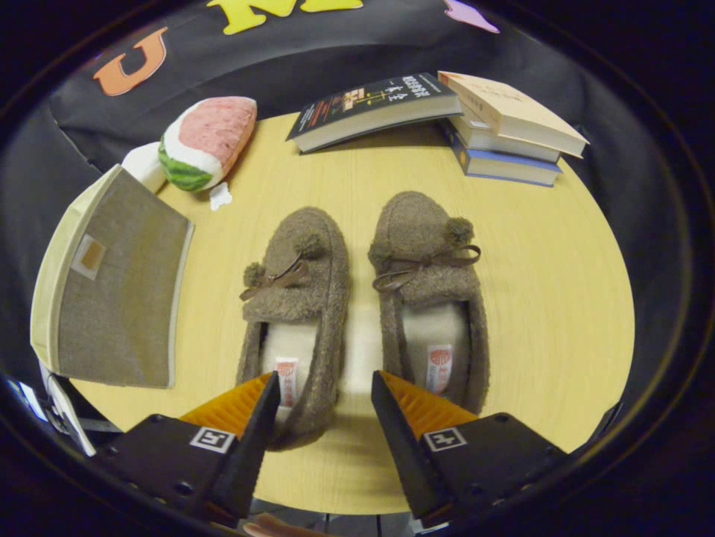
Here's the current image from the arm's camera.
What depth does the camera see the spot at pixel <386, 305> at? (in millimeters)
168 mm.

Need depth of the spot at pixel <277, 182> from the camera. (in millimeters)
319 mm.

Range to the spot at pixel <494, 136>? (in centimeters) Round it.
23 cm.

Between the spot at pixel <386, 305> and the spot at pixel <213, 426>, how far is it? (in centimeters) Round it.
14 cm.

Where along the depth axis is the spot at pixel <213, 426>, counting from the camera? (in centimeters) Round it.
6 cm.

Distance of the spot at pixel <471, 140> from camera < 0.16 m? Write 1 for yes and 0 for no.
0

